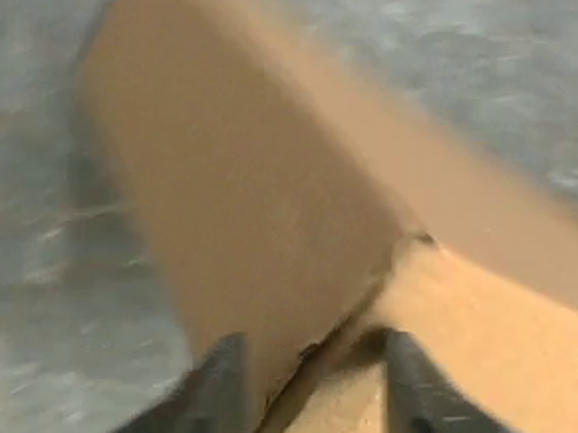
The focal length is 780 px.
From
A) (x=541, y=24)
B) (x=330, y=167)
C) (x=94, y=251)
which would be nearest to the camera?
(x=330, y=167)

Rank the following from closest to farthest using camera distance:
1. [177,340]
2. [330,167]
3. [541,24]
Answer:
[330,167] → [177,340] → [541,24]

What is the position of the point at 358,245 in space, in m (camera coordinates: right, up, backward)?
(0.013, -0.006, -0.150)

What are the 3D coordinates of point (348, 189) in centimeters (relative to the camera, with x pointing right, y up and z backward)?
(1.2, 0.5, -15.8)

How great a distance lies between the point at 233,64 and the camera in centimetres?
21.7

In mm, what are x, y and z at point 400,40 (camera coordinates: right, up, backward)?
(59, 93, -415)

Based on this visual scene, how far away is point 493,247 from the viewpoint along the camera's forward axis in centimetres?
17.8

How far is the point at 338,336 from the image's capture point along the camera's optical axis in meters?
0.15

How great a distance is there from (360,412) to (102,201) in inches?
6.75

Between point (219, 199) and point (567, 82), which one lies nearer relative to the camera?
point (219, 199)

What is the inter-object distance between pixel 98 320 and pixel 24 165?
0.06m

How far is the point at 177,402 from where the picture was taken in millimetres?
109

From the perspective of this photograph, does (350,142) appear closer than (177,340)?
Yes

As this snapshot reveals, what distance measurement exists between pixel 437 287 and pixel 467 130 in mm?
317

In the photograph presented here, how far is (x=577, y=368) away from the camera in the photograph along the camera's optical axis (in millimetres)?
183

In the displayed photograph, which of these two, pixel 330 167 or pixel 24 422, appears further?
pixel 24 422

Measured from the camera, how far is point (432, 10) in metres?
0.43

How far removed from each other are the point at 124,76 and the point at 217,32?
0.05 metres

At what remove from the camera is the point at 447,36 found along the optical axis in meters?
0.44

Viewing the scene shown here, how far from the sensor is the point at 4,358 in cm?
26.8

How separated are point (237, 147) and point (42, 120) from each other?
0.379 feet

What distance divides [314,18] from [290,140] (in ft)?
0.68

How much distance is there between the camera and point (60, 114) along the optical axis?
28.9 centimetres
